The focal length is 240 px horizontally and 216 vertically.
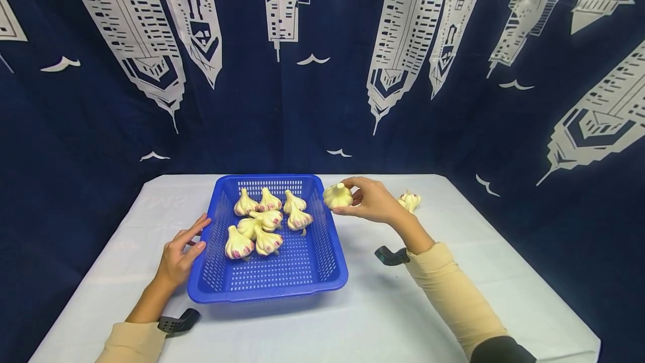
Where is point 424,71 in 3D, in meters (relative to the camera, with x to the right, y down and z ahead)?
(0.272, -0.307, 0.599)

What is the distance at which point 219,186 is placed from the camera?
584mm

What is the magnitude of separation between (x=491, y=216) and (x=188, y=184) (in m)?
0.93

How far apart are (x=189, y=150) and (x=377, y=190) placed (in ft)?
1.83

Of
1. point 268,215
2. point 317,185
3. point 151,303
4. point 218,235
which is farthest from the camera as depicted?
point 317,185

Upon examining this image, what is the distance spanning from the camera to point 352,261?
1.864ft

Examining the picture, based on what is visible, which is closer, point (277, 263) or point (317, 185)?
point (277, 263)

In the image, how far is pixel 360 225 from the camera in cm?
66.2

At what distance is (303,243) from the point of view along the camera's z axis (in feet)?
1.93

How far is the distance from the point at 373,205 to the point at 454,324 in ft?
0.75

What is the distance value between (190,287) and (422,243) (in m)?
0.38

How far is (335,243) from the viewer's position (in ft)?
1.57

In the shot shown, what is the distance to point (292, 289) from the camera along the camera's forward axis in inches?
15.56

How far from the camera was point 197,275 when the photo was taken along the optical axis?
398 millimetres

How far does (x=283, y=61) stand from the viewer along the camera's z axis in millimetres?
567

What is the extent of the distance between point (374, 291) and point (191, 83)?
0.66 m

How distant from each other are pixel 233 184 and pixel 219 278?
259 mm

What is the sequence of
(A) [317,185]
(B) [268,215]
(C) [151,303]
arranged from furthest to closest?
(A) [317,185] > (B) [268,215] > (C) [151,303]

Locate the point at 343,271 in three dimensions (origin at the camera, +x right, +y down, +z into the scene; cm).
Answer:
(4.8, 17.8, 42.9)

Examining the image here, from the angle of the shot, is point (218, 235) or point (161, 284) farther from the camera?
point (218, 235)

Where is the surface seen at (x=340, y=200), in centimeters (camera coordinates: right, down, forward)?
(4.7, 4.0, 46.2)

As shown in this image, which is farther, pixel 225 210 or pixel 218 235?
pixel 225 210

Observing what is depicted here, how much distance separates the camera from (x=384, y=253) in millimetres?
437
